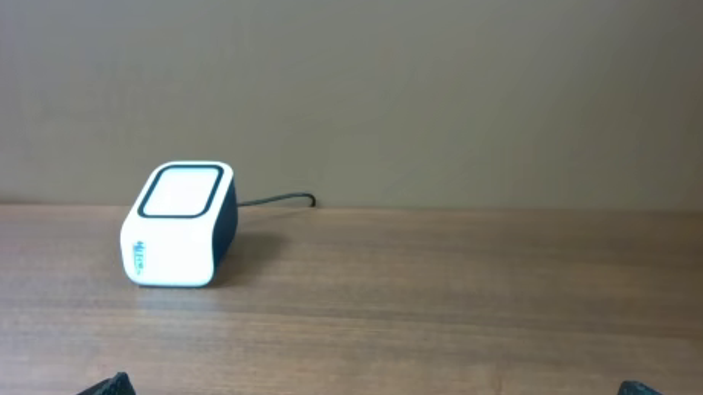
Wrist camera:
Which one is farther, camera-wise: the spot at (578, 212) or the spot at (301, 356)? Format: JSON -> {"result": "spot at (578, 212)"}
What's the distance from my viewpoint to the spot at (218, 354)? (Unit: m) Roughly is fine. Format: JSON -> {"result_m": 0.39}
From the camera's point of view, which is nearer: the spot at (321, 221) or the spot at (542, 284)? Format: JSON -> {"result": "spot at (542, 284)"}
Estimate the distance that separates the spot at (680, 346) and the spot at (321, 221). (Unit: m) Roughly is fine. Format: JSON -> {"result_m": 0.39}
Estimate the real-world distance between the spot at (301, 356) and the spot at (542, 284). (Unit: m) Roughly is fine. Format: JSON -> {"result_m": 0.24}
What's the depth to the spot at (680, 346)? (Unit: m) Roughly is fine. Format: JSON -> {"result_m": 0.37}
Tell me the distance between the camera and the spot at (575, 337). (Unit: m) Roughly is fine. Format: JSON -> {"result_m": 0.39}
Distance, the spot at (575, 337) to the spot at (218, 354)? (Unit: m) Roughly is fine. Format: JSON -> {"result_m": 0.29}
